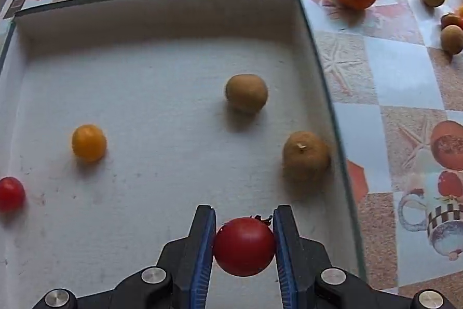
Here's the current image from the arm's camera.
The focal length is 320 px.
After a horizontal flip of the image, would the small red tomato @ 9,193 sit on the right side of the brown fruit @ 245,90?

yes

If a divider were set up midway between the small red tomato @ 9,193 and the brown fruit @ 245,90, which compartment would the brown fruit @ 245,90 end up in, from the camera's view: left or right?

right

